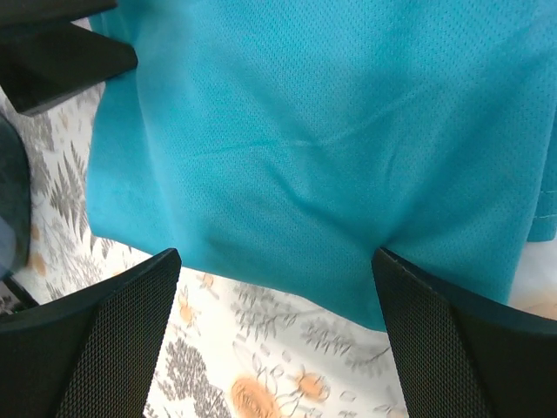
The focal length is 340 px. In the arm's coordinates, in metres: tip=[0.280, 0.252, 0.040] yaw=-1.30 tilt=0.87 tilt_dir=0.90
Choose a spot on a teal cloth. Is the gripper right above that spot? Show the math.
Teal cloth: at (285, 138)
Going straight down, the gripper lands at: (292, 249)
Offset right in the image ~ -0.005 m
Offset up in the image ~ 0.050 m
Image right, in the arm's axes = (cos(yaw), sin(yaw)) = (cos(-1.30), sin(-1.30)) = (0.267, -0.964)
Image up, in the arm's axes = (-sin(yaw), cos(yaw)) = (0.964, 0.267)
Move = offset right * image right + offset up * image up = -0.005 * (0.267, -0.964) + 0.050 * (0.964, 0.267) = (0.047, 0.018) m
Goal = tip + move = (0.280, 0.252) + (0.047, 0.018) = (0.327, 0.270) m
Length of the move = sqrt(0.047**2 + 0.018**2) = 0.050 m
Lined up (within 0.02 m)? 0.050 >= 0.02, so no
